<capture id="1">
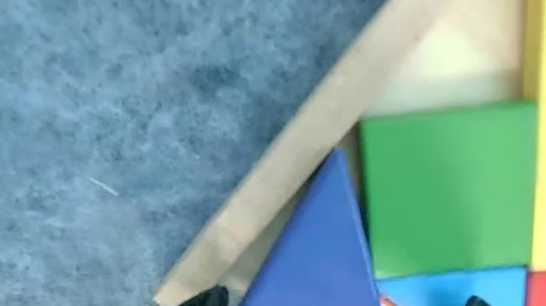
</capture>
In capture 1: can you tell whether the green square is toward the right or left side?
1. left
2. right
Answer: 2.
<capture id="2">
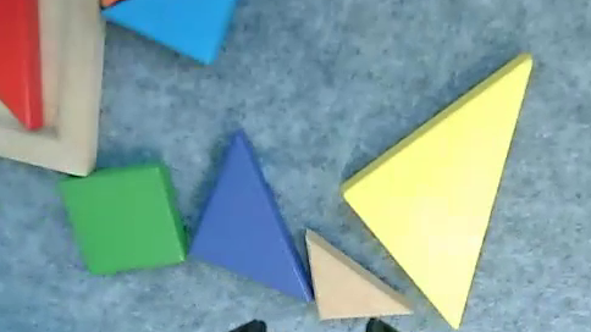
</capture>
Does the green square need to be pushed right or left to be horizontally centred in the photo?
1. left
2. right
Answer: 2.
